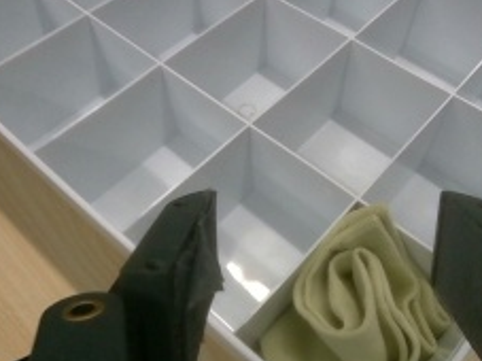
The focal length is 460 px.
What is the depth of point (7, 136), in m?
0.179
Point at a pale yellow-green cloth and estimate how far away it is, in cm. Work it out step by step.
Position in the image: (349, 345)
Endpoints: (303, 269), (425, 357)
Size in pixels = √((425 − 303)² + (357 − 269)²) = 150 px
Physical size ≈ 5.4 cm
Depth = focal length × physical size ÷ size in pixels = 460 × 5.4 ÷ 150 = 16.6 cm
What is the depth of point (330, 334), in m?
0.156
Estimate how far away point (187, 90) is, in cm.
22.9
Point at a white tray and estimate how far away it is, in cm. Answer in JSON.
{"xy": [313, 75], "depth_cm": 23.5}
